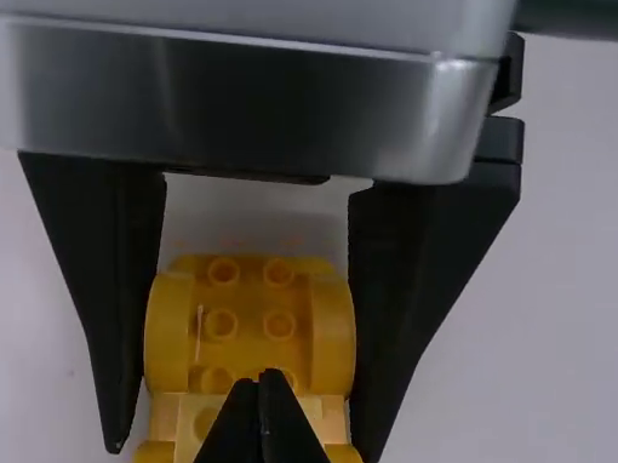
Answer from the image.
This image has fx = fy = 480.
- What's the forward offset of the yellow car near <247, 324> from the fingertips along the tool axis (mm)? Reply in plain English.
- The forward offset of the yellow car near <247, 324> from the gripper's fingertips along the gripper's axis is 29mm.
